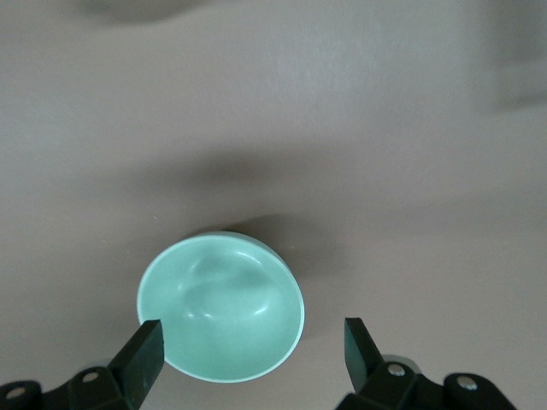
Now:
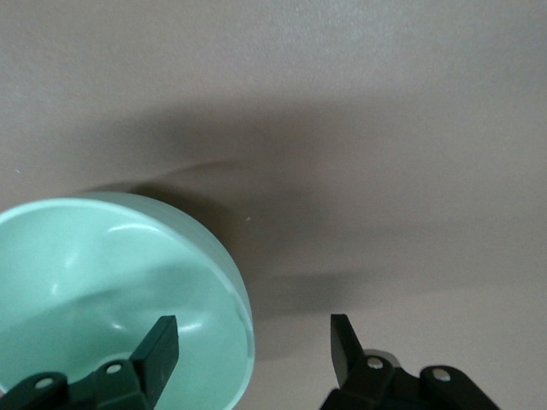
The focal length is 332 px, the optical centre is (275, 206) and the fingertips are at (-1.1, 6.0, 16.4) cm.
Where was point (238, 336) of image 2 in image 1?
[293, 312]
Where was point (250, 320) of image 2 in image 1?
[303, 302]
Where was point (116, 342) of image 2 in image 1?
[207, 324]
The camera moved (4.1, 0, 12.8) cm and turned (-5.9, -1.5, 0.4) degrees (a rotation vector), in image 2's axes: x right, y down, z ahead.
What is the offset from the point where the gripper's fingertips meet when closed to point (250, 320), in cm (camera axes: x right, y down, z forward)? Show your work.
Same point in image 1: (303, 302)
Lens distortion: small
Without the rotation = (303, 302) rotated by (5.9, 1.5, -0.4) degrees = (312, 266)
Disparity in x = 312 - 250 = 62 px
Pixels from centre = 312 - 275 = 37 px
Depth = (focal length * move right - pixels from centre * move ahead) / disparity = (332 * 4.1 - 37 * 12.8) / 62 = (1361.2 - 473.6) / 62 = 887.6 / 62 = 14.3 cm
Right of the camera = (x - centre x) * depth / focal length = (250 - 275) * 14.3 / 332 = -1.1 cm
Down from the camera = (y - centre y) * depth / focal length = (320 - 206) * 14.3 / 332 = 4.9 cm
From the fingertips = (right, down, depth) - fingertips = (-1.1, 4.9, 14.3) - (-1.1, 6.0, 16.4) = (0.0, -1.1, -2.1) cm
Between the fingers? maybe
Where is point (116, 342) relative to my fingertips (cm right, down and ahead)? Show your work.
Same point in image 1: (207, 324)
Lens distortion: small
Without the rotation = (207, 324) rotated by (5.9, 1.5, -0.4) degrees = (219, 287)
Disparity in x = 219 - 116 = 103 px
Pixels from centre = 219 - 275 = -56 px
Depth = (focal length * move right - pixels from centre * move ahead) / disparity = (332 * 4.1 - (-56) * 12.8) / 103 = (1361.2 - (-716.8)) / 103 = 2078 / 103 = 20.2 cm
Right of the camera ~ -9.8 cm
Down from the camera ~ 8.4 cm
From the fingertips = (right, down, depth) - fingertips = (-9.8, 8.4, 20.2) - (-1.1, 6.0, 16.4) = (-8.7, 2.4, 3.8) cm
Between the fingers? no
